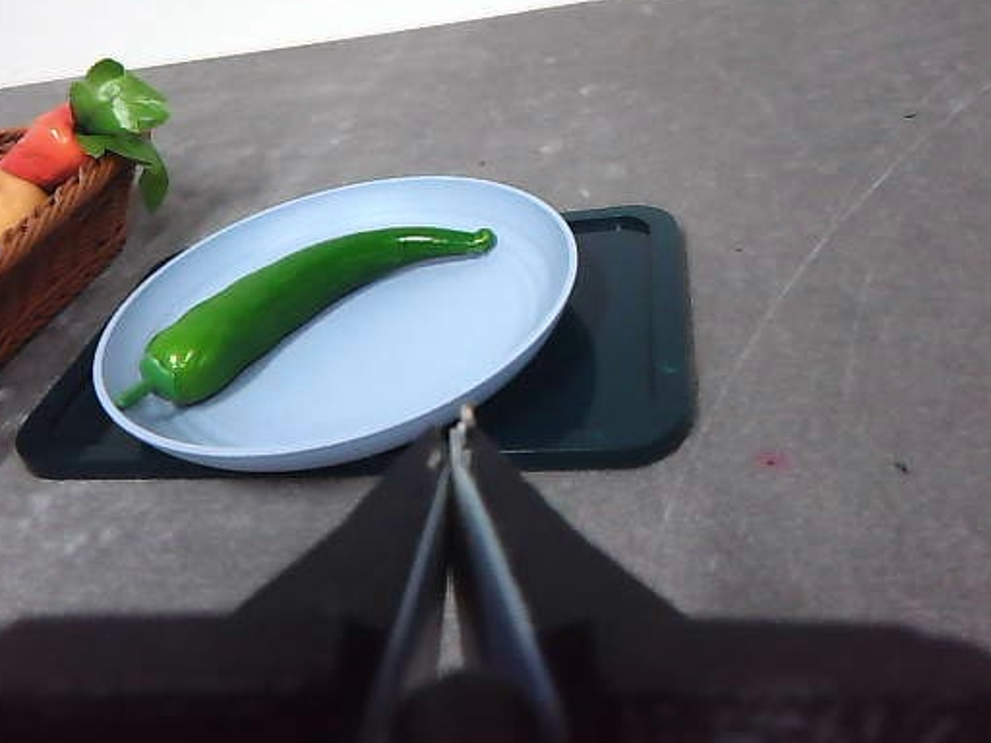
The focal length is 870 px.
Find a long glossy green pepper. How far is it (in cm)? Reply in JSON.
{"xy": [300, 298], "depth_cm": 37.8}
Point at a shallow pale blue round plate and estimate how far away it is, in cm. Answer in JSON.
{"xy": [504, 273], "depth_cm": 39.2}
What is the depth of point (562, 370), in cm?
33.3
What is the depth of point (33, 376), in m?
0.410
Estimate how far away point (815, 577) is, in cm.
24.3
